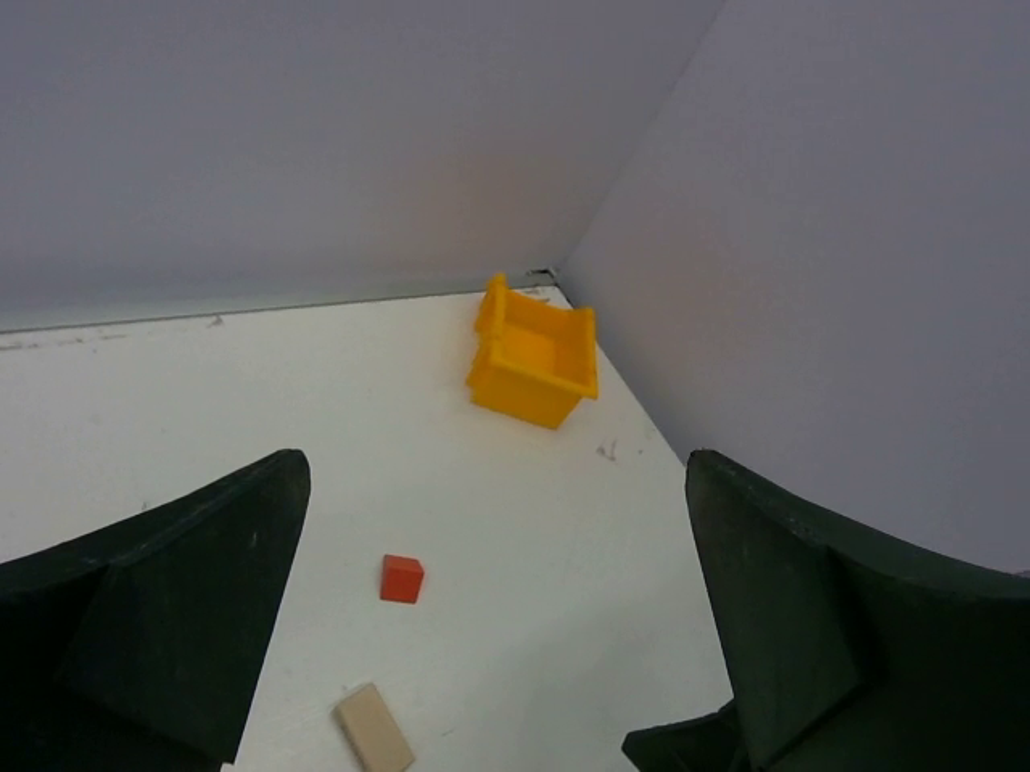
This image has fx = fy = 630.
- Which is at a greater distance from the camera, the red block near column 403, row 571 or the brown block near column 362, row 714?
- The red block
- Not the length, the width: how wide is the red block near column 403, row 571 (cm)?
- Around 3.2 cm
